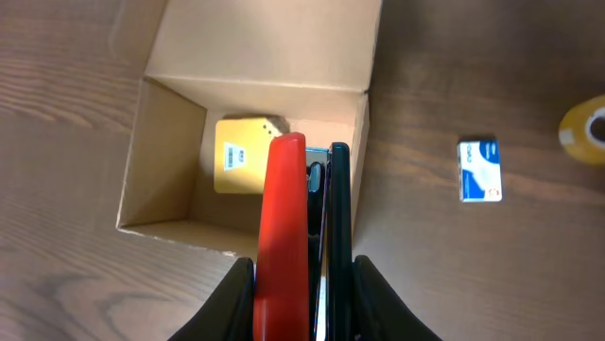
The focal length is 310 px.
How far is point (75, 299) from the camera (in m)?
0.38
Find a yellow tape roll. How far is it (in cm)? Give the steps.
Position in the image: (582, 123)
Opposite edges: (581, 103), (581, 160)
Size in pixels = 160 − 103 = 57 px
Actual size ≈ 4.8 cm
Distance from the camera = focal length × actual size ÷ size in pixels = 310 × 4.8 ÷ 57 = 26.1 cm
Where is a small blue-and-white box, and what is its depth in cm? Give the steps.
Position in the image: (477, 152)
Opposite edges: (478, 141), (481, 201)
Size in pixels = √((481 − 478)² + (201 − 141)²) = 60 px
Actual size ≈ 5.3 cm
Distance from the camera = focal length × actual size ÷ size in pixels = 310 × 5.3 ÷ 60 = 27.4 cm
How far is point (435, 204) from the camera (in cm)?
29.2
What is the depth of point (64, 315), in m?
0.39
